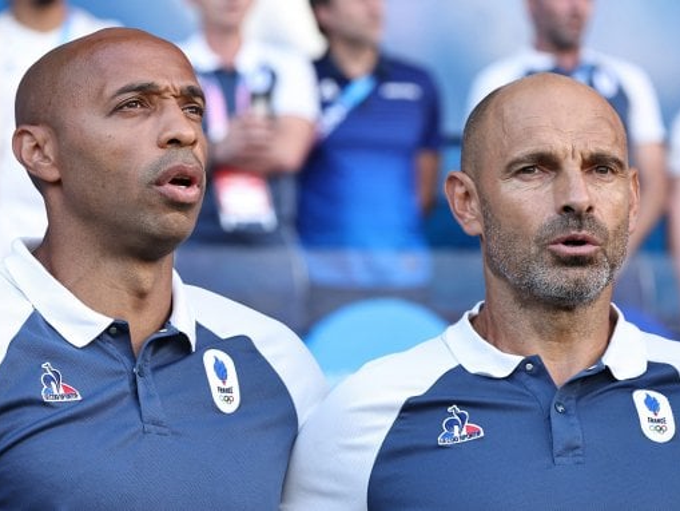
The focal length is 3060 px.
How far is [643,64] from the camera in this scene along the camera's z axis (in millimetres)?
11551

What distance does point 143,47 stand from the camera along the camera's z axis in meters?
6.18

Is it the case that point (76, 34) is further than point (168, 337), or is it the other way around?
point (76, 34)

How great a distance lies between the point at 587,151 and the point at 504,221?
214mm

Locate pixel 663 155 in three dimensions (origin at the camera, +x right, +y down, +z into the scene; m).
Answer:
(1.18, -0.36, 11.21)

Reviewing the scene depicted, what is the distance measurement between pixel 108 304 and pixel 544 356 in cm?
85

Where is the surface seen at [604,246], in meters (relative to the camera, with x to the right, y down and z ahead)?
(0.50, -0.02, 5.76)

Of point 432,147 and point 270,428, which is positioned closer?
point 270,428

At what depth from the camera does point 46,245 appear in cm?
619

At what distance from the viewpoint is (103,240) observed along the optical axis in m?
6.03

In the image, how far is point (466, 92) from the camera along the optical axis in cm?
1102

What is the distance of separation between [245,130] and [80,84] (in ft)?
13.7

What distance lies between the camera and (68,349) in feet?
18.8

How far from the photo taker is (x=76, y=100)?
19.8 feet

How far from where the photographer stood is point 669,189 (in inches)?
442

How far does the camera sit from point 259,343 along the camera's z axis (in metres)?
6.35

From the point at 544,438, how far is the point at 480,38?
581cm

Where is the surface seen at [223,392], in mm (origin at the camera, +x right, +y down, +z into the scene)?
(-227, 268, 5975)

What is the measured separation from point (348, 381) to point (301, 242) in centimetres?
429

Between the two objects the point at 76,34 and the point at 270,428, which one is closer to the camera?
the point at 270,428

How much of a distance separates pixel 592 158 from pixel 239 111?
456 centimetres
